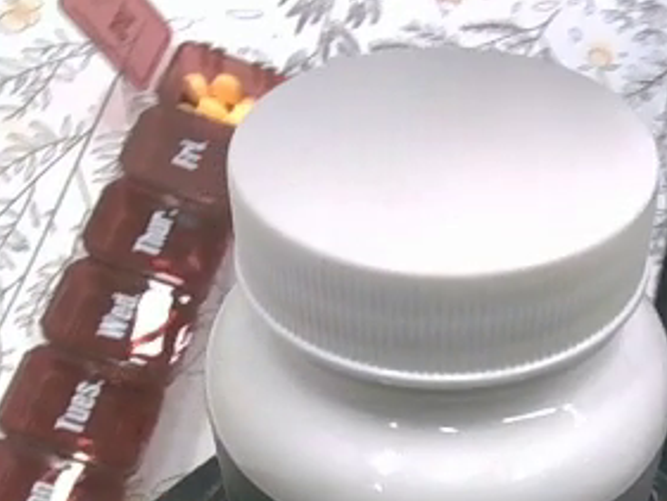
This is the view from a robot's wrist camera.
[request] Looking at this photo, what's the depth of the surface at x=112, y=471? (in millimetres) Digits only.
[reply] 254
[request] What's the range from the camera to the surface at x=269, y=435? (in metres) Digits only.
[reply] 0.09
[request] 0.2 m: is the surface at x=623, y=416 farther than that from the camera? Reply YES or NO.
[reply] NO
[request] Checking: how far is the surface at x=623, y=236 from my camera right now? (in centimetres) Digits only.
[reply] 7
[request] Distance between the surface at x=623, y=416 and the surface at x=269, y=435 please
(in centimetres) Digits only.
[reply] 3
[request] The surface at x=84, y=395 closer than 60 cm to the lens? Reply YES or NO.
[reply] YES
